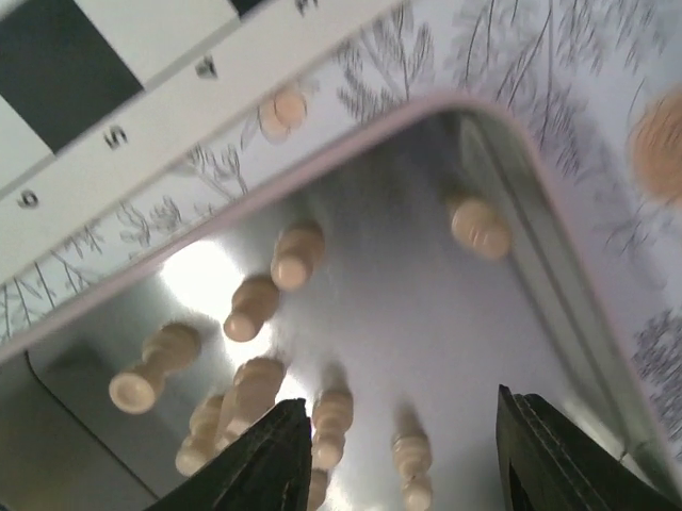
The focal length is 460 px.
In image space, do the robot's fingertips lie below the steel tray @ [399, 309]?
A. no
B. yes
B.
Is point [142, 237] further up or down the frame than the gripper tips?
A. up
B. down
A.
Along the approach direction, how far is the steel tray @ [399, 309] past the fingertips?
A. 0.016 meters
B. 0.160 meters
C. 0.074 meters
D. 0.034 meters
C.
